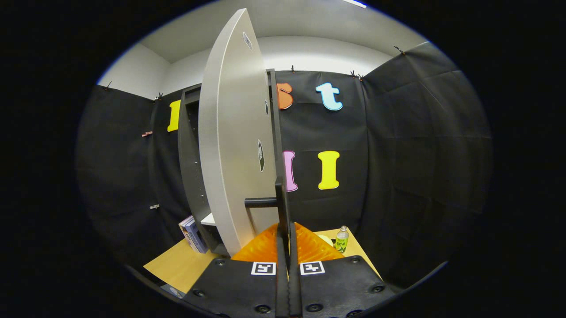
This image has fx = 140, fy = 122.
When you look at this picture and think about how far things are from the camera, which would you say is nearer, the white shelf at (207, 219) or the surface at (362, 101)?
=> The white shelf at (207, 219)
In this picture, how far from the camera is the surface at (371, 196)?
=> About 36.1 inches
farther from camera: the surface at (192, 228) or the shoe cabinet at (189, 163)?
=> The surface at (192, 228)
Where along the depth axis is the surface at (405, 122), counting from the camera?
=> About 23.5 inches
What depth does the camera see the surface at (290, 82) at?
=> About 33.5 inches
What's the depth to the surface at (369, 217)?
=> About 36.0 inches
